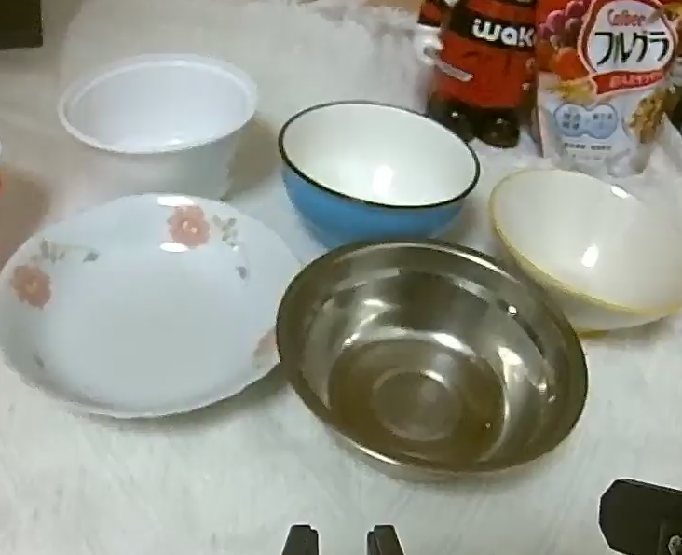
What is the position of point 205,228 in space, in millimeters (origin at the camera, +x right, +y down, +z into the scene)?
(-89, -33, 455)

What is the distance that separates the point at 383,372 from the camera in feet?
1.321

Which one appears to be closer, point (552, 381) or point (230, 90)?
point (552, 381)

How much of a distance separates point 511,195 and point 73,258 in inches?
11.63

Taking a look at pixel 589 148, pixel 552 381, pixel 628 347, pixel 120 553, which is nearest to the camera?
pixel 120 553

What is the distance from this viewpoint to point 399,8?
2.187 ft

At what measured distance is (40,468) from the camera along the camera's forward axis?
0.332 m

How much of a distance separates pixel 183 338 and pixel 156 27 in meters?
0.343

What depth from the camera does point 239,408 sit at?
1.236 ft

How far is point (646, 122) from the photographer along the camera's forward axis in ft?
1.998

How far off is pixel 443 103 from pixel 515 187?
200mm

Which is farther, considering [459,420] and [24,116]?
[24,116]

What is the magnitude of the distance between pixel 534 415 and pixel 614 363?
0.113 metres

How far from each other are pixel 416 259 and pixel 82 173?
28.2cm

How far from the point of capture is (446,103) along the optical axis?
645 millimetres

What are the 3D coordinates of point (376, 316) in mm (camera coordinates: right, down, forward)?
(21, 23, 419)

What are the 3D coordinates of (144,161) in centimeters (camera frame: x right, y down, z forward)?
(-12.6, -7.7, 43.7)

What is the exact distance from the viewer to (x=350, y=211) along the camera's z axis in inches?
16.92

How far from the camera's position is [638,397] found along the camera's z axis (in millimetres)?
426

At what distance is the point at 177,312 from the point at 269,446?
109 mm

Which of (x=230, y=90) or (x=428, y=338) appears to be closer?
(x=428, y=338)

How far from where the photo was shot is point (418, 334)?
1.381ft

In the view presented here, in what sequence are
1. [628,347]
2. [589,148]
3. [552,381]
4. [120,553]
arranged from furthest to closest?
[589,148] > [628,347] > [552,381] > [120,553]
